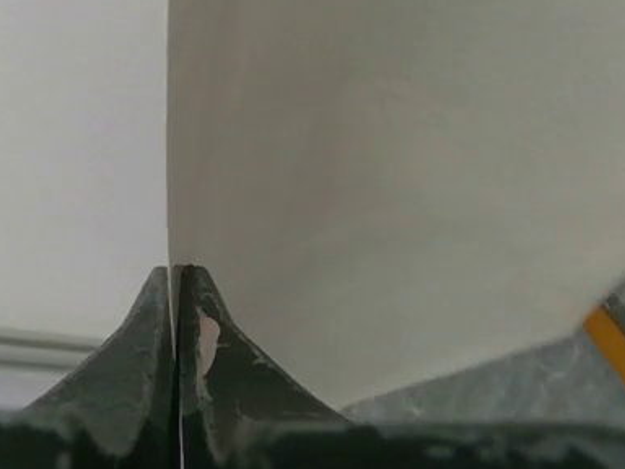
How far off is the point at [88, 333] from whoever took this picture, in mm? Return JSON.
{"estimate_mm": 678}
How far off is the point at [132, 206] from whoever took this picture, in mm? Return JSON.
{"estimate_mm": 567}
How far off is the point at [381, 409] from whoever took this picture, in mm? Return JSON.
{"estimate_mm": 700}
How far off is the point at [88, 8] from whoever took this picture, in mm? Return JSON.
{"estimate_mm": 425}
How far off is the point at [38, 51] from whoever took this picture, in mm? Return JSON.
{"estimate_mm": 435}
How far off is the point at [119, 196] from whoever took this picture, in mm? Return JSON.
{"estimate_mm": 556}
